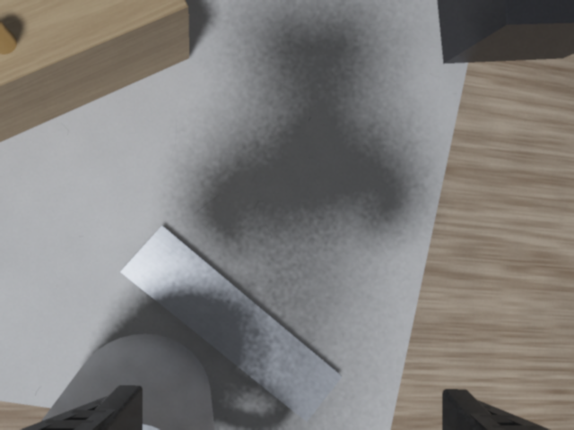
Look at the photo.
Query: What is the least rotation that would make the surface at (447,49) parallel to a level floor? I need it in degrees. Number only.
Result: 90
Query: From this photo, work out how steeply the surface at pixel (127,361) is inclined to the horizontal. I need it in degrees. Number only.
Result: 90
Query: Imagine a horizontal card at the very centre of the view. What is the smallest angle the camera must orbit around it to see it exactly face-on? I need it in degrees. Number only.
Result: 11
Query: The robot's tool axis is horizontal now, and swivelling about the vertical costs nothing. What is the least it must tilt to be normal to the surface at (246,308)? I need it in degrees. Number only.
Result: 90
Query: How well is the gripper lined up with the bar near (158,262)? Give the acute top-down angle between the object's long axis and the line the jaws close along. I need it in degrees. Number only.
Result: 41
